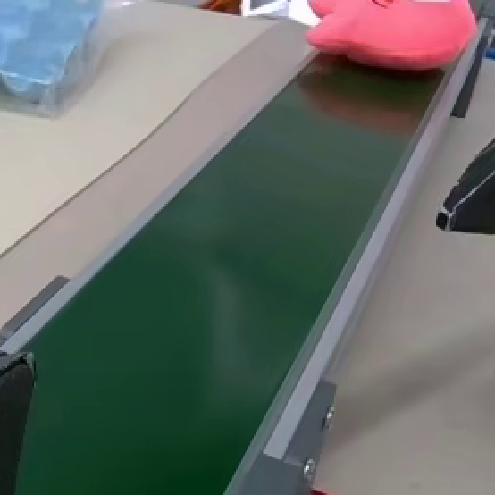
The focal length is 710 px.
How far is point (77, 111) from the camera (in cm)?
50.6
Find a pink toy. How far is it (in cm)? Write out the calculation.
Position in the image: (404, 18)
Edges: (320, 17), (474, 17)
Apparent span = 474 - 320 = 154 px
Physical span ≈ 9.1 cm
Depth = focal length × physical span / apparent span = 710 × 9.1 / 154 = 42.0 cm
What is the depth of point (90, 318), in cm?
23.2
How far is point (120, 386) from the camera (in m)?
0.21
